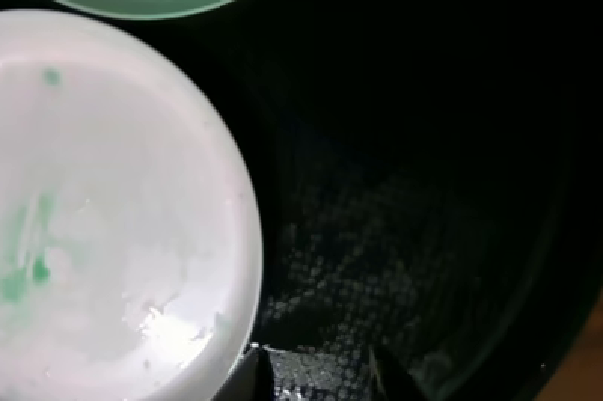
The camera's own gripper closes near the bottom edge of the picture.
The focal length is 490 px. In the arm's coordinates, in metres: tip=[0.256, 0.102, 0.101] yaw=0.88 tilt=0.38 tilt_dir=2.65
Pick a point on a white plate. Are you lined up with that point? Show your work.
White plate: at (45, 226)
Going straight down, the gripper lands at: (333, 279)
Gap right in the picture ~ -0.123 m
Gap up in the picture ~ 0.020 m
Picture right, in the arm's axes = (cos(yaw), sin(yaw)) = (cos(0.88), sin(0.88)) = (0.637, 0.771)
Picture up, in the arm's axes = (-sin(yaw), cos(yaw)) = (-0.771, 0.637)
Move = gap right * picture right + gap up * picture up = -0.123 * (0.637, 0.771) + 0.020 * (-0.771, 0.637) = (-0.094, -0.082) m
Target = tip + move = (0.256, 0.102) + (-0.094, -0.082) = (0.162, 0.020) m
Distance to move = sqrt((-0.094)**2 + (-0.082)**2) = 0.125 m
Lined up (within 0.02 m)? 0.125 >= 0.02, so no
